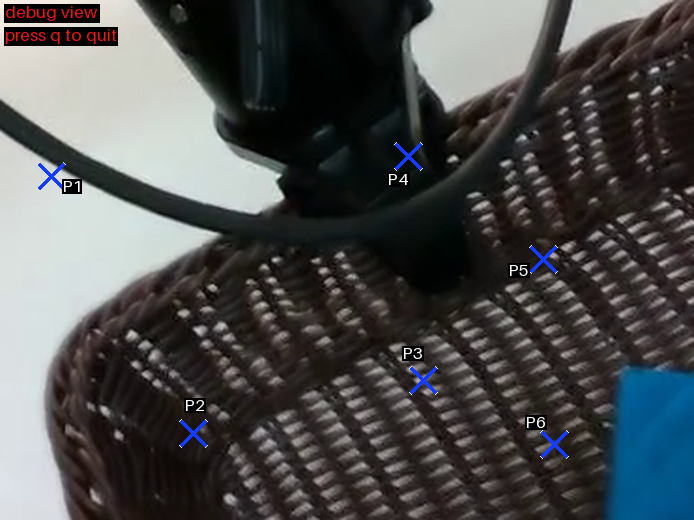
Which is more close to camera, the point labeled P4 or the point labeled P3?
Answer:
The point labeled P4.
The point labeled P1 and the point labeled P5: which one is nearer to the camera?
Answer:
The point labeled P5 is in front.
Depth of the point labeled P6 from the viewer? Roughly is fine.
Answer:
Its depth is about 462 millimetres.
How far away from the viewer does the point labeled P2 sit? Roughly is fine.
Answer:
465 millimetres or so.
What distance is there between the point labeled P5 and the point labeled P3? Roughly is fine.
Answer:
Estimated: 77 millimetres.
